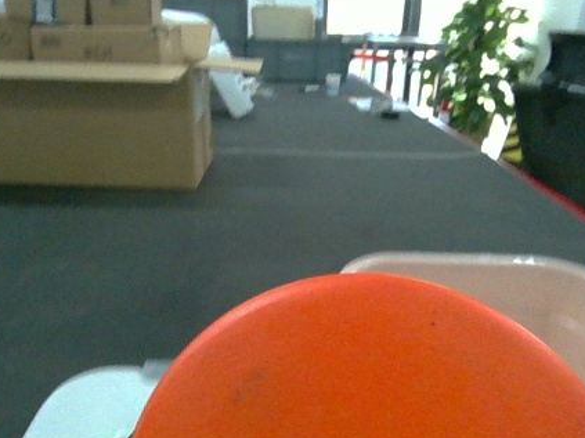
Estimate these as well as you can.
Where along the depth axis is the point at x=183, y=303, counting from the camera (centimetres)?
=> 71.8 cm
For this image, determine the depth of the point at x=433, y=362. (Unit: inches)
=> 2.6 in
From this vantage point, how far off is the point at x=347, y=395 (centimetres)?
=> 6.6 cm
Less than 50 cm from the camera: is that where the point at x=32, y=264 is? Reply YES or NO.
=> NO
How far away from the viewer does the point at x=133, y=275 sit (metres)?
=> 0.785 m
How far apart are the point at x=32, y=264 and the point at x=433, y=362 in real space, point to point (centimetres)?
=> 84.4 cm
